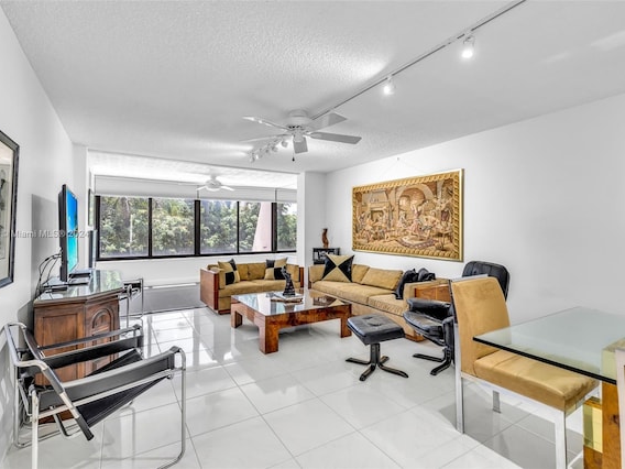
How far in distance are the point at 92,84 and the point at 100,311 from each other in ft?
6.23

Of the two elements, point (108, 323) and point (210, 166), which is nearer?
point (108, 323)

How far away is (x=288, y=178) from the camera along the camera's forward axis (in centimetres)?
788

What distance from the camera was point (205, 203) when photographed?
29.0 feet

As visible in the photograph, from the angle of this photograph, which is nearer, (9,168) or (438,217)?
(9,168)

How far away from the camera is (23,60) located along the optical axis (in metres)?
2.16

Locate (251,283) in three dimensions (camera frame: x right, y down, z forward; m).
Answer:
(-1.10, 0.87, 5.76)

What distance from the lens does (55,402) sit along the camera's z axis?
1.73 m

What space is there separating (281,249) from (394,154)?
5.55m

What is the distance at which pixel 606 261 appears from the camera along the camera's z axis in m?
3.19

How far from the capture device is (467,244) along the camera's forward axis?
4415 mm

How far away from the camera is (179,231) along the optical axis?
8480 mm

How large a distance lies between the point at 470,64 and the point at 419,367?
2728 mm

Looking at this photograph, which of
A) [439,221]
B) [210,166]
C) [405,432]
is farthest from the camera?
[210,166]

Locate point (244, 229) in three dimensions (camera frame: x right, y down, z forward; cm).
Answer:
(-201, -15, 953)

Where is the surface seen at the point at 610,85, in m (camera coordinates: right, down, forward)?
(2.56, -1.29, 2.91)

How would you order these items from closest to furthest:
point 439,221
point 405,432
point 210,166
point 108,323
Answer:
point 405,432, point 108,323, point 439,221, point 210,166

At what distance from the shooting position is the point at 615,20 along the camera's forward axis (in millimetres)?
2023

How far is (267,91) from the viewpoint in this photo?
287 centimetres

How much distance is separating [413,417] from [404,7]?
2668 mm

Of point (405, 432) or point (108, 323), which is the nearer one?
point (405, 432)

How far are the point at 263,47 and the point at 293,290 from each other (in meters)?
3.19

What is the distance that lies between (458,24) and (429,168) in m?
3.03
